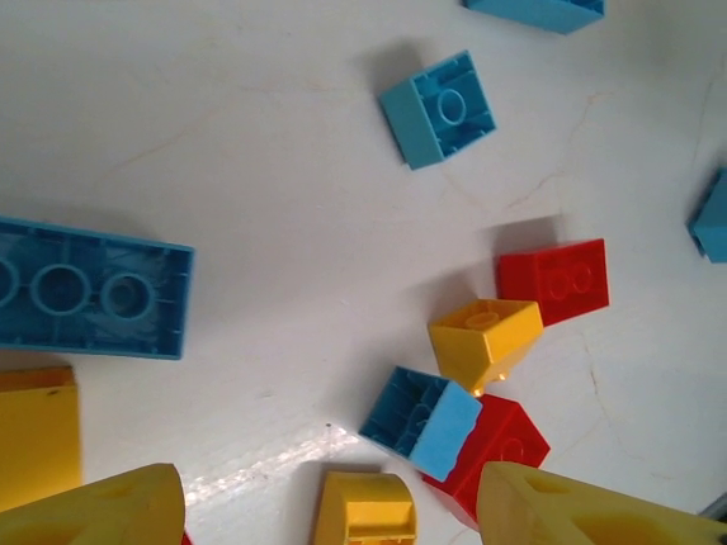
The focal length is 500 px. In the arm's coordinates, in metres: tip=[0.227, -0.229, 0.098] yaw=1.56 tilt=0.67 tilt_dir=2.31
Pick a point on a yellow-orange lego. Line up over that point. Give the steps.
Yellow-orange lego: at (482, 339)
Spot straight below the gripper: (205, 407)
Offset right in the image ≈ 0.094 m
Offset up in the image ≈ 0.020 m
Image right, in the arm's axes = (cos(yaw), sin(yaw)) = (cos(1.56), sin(1.56)) = (0.011, 1.000)
Image up, in the arm's axes = (-sin(yaw), cos(yaw)) = (-1.000, 0.011)
Move = offset right · image right + offset up · image up = 0.094 · (0.011, 1.000) + 0.020 · (-1.000, 0.011) = (-0.019, 0.094) m
New position = tip + move = (0.227, -0.229) + (-0.019, 0.094) = (0.208, -0.135) m
Distance to move = √((-0.019)² + 0.094²) = 0.096 m
Lined up before the move (within 0.02 m)? 0.096 ≥ 0.02, so no
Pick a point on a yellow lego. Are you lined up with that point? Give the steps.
Yellow lego: at (364, 539)
Spot straight below the gripper: (205, 407)
Offset right in the image ≈ 0.048 m
Offset up in the image ≈ -0.046 m
Image right, in the arm's axes = (cos(yaw), sin(yaw)) = (cos(1.56), sin(1.56)) = (0.011, 1.000)
Image up, in the arm's axes = (-sin(yaw), cos(yaw)) = (-1.000, 0.011)
Move = offset right · image right + offset up · image up = 0.048 · (0.011, 1.000) + (-0.046) · (-1.000, 0.011) = (0.047, 0.047) m
New position = tip + move = (0.227, -0.229) + (0.047, 0.047) = (0.274, -0.182) m
Distance to move = √(0.047² + 0.047²) = 0.066 m
Lined up (within 0.02 m)? 0.066 ≥ 0.02, so no
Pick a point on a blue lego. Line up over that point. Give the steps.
Blue lego: at (0, 282)
Spot straight below the gripper: (205, 407)
Offset right in the image ≈ -0.056 m
Offset up in the image ≈ 0.040 m
Image right, in the arm's axes = (cos(yaw), sin(yaw)) = (cos(1.56), sin(1.56)) = (0.011, 1.000)
Image up, in the arm's axes = (-sin(yaw), cos(yaw)) = (-1.000, 0.011)
Move = offset right · image right + offset up · image up = -0.056 · (0.011, 1.000) + 0.040 · (-1.000, 0.011) = (-0.041, -0.056) m
New position = tip + move = (0.227, -0.229) + (-0.041, -0.056) = (0.186, -0.285) m
Distance to move = √((-0.041)² + (-0.056)²) = 0.069 m
Lined up before the move (within 0.02 m)? 0.069 ≥ 0.02, so no
